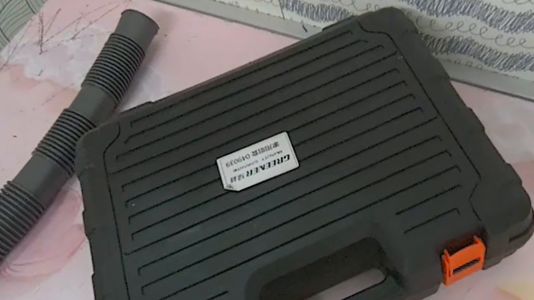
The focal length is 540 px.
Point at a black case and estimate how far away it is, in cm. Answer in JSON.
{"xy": [316, 237], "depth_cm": 44.7}
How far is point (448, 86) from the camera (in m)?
0.509
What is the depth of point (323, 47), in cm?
55.7
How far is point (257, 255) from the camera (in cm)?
44.7
